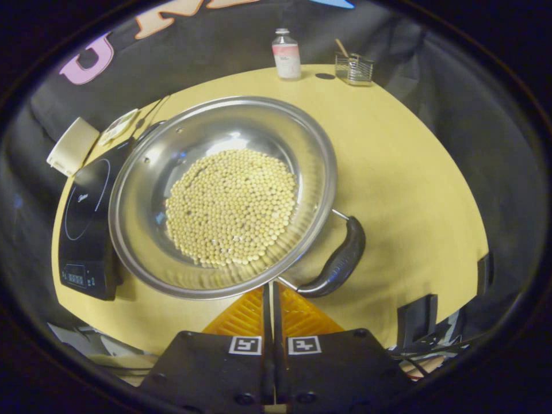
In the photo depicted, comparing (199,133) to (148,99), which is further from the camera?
(148,99)

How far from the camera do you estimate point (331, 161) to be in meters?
0.16

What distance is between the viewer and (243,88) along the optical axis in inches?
15.57

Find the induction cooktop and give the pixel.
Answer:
[85, 227]

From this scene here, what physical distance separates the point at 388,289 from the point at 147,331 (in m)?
0.35

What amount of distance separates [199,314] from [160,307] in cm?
6.8

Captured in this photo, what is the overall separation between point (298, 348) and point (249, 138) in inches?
10.64

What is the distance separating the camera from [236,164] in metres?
0.25

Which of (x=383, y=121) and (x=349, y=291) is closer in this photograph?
(x=349, y=291)

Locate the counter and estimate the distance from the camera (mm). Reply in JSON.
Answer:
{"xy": [407, 184], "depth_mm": 227}

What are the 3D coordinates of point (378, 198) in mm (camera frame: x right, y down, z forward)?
(140, -14, 223)

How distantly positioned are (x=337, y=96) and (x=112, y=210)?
49.0 cm

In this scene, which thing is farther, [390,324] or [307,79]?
[307,79]

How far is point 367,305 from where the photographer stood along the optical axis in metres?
0.17

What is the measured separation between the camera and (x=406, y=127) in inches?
10.98

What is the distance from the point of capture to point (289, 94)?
354 mm

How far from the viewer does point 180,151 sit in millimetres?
252

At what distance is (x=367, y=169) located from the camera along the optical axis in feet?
0.80

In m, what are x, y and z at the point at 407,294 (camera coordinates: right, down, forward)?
(0.167, 0.121, 0.162)
